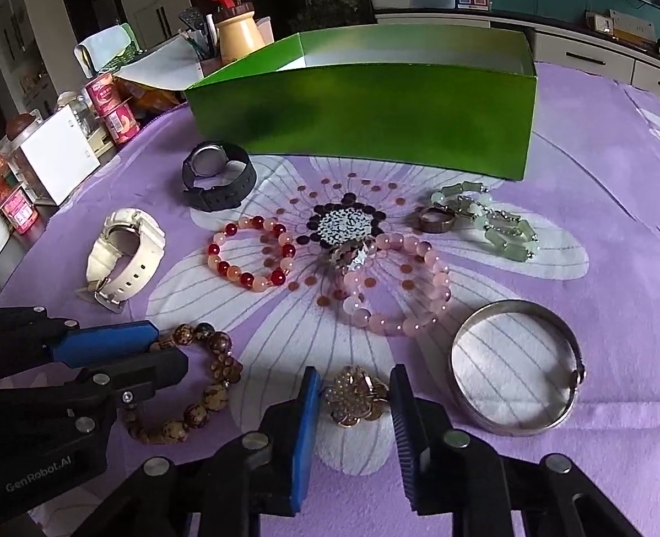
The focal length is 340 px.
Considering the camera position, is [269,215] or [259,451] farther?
[269,215]

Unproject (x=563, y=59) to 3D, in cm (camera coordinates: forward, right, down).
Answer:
(119.2, 116.8, -111.8)

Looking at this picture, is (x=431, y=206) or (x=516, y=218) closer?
(x=516, y=218)

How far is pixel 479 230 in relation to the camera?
171mm

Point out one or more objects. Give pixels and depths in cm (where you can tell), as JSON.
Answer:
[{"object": "ring", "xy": [435, 218]}, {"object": "white box", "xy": [59, 154]}, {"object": "gold flower brooch", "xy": [355, 394], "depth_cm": 11.6}]

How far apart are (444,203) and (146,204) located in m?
0.247

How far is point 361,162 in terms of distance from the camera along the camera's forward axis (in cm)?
23.6

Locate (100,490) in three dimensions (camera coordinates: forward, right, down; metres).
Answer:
(0.109, -0.115, 0.103)

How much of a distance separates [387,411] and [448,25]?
1.222ft

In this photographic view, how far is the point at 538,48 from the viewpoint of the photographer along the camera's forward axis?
4.004 feet

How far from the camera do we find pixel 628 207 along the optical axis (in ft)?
0.524

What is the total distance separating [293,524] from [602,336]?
0.495 ft

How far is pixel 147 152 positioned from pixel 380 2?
1681mm

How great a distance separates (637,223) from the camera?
15.0cm

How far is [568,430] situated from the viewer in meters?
0.094

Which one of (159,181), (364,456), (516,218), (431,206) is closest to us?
(364,456)

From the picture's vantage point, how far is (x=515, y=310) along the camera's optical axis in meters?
0.133

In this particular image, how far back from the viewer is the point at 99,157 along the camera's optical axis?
0.460m
